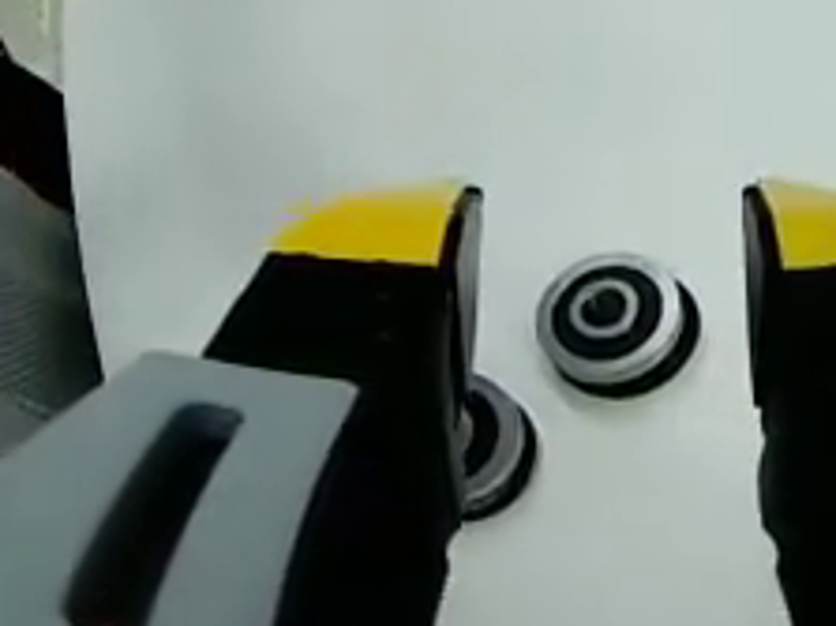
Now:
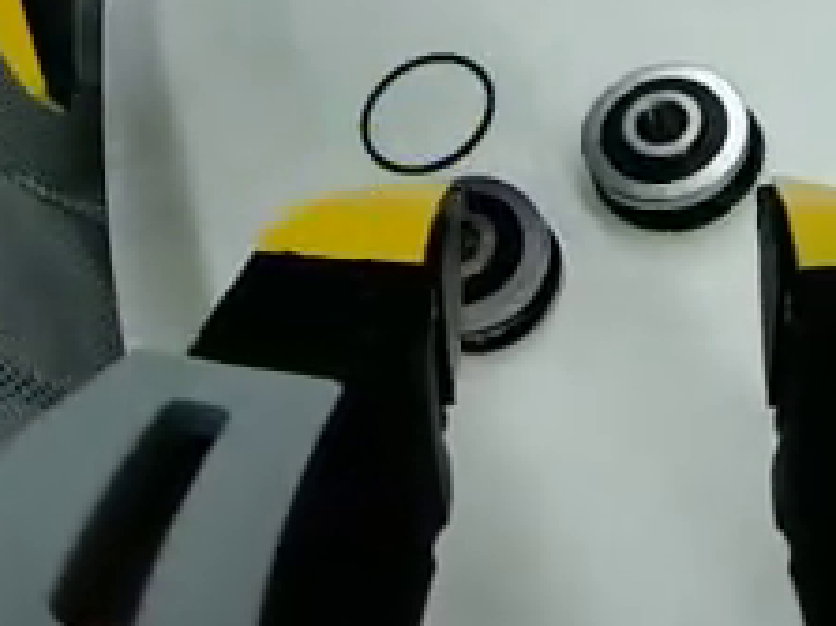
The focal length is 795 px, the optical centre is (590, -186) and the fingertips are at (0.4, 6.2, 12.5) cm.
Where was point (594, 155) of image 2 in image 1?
[548, 342]
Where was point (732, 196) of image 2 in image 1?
[674, 364]
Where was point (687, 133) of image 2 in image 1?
[628, 313]
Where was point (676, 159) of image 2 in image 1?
[621, 336]
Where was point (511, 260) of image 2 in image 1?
[490, 439]
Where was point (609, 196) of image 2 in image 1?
[568, 375]
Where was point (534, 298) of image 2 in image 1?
[515, 469]
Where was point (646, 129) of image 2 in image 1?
[591, 315]
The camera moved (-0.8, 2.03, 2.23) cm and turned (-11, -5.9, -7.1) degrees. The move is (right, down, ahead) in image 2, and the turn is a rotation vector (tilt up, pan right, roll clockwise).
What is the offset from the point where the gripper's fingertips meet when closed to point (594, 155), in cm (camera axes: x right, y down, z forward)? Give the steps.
Match in image 1: (548, 342)
Lens distortion: too large to triangulate
Depth ≈ 17.8 cm
Right of the camera ≈ 0.1 cm
Down from the camera ≈ 8.2 cm
From the fingertips = (right, down, depth) - fingertips = (0.1, 8.2, 17.8) - (0.4, 6.2, 12.5) = (-0.3, 2.0, 5.3) cm
Would the fingertips close on that exact spot? no
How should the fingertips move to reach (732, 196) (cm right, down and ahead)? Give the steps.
Match in image 1: (674, 364)
Lens distortion: too large to triangulate
Depth ≈ 16.8 cm
Right of the camera ≈ 3.3 cm
Down from the camera ≈ 8.9 cm
From the fingertips = (right, down, depth) - fingertips = (3.3, 8.9, 16.8) - (0.4, 6.2, 12.5) = (2.9, 2.7, 4.3) cm
Would the fingertips close on that exact spot? no
